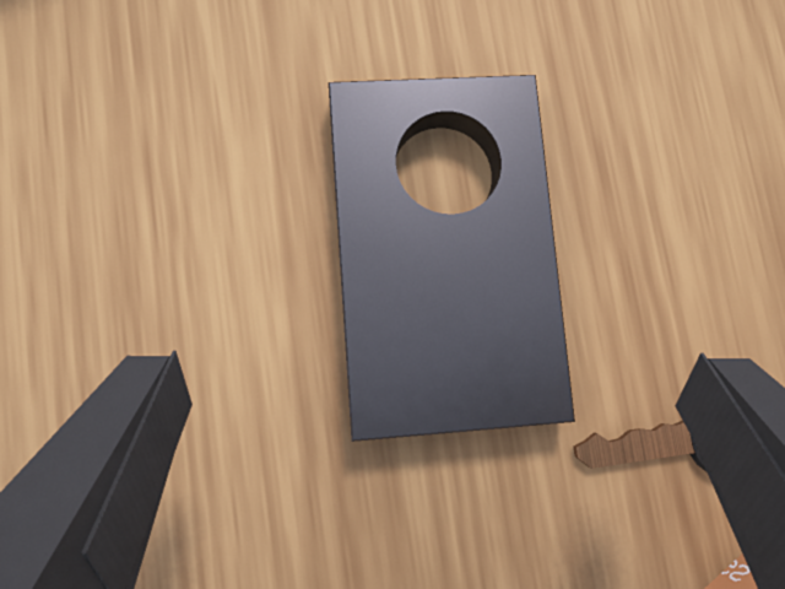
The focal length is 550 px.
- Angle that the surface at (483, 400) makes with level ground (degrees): 0°
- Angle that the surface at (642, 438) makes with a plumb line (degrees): 90°
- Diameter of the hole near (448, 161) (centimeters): 3 cm
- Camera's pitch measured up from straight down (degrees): 8°
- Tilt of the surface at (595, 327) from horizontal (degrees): 0°
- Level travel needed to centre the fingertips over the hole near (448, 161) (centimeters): 5 cm
